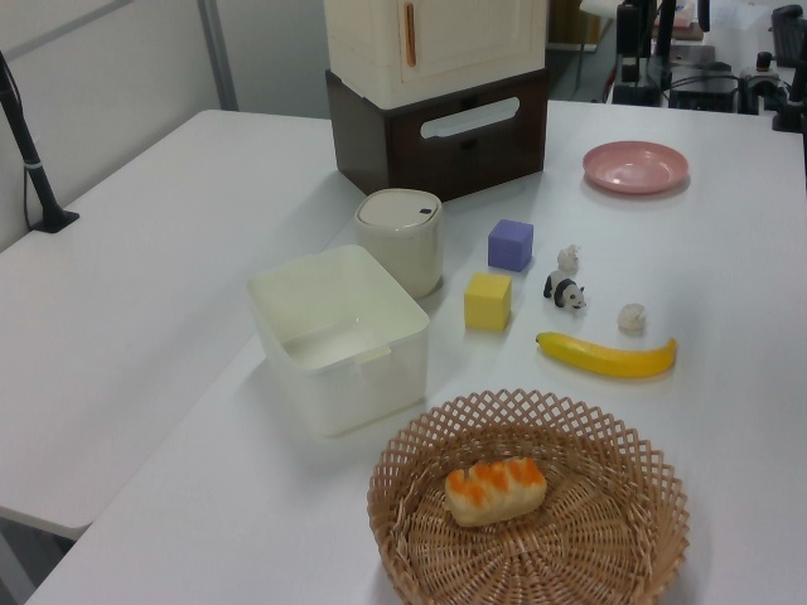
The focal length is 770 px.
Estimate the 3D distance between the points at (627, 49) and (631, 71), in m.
0.038
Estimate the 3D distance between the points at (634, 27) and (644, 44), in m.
0.130
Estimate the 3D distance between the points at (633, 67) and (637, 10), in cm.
7.7
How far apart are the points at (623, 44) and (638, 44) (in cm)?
1.9
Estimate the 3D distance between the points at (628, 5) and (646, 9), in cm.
4.4
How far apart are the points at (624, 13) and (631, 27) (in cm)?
1.9
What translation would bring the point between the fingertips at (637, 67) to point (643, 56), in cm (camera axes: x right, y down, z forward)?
1.8, -2.5, 3.0
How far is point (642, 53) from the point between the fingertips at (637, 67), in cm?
4.3
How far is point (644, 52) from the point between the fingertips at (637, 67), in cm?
4.4
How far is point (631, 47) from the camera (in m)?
0.967
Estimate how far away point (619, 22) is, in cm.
95.6
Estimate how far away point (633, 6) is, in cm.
94.3
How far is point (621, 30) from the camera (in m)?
0.960
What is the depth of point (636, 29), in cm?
95.2
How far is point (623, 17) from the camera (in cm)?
95.2
